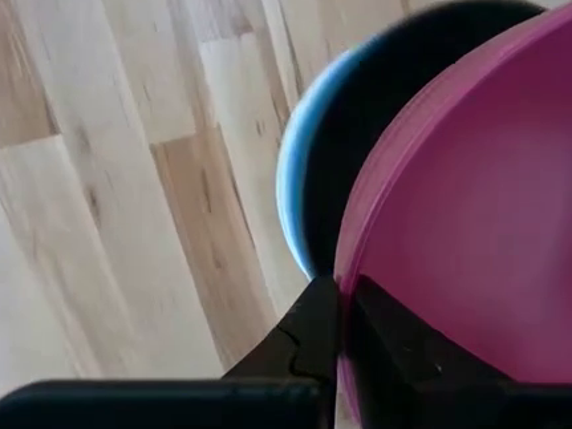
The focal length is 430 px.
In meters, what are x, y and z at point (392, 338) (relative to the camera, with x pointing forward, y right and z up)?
(0.071, 0.018, -0.021)

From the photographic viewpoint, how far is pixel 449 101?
8.5cm

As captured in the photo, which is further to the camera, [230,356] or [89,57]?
[230,356]

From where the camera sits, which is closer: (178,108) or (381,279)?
(381,279)

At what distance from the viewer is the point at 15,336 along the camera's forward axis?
0.260 meters

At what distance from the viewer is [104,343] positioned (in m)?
0.270

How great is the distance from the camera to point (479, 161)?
0.394 ft

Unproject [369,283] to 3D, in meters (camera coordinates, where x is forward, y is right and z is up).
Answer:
(0.098, 0.019, -0.016)

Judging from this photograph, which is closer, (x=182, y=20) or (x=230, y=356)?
(x=182, y=20)

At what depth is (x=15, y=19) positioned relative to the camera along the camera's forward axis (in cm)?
23.5

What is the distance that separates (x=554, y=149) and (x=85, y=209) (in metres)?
0.237

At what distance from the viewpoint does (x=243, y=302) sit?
282mm

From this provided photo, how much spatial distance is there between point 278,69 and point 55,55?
0.123 metres

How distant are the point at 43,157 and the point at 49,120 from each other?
2.1 cm

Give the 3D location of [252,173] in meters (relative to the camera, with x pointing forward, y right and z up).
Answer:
(0.270, -0.020, 0.025)

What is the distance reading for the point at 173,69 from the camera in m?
0.253

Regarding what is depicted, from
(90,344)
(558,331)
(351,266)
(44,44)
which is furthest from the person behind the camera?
(90,344)

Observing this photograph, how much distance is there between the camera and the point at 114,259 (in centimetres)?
26.3

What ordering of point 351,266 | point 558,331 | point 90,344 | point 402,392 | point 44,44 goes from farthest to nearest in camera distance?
1. point 90,344
2. point 44,44
3. point 558,331
4. point 351,266
5. point 402,392

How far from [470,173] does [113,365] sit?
0.246 metres

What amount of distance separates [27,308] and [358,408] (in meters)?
0.239

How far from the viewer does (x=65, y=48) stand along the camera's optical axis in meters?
0.241

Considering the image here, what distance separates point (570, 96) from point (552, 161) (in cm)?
2.0
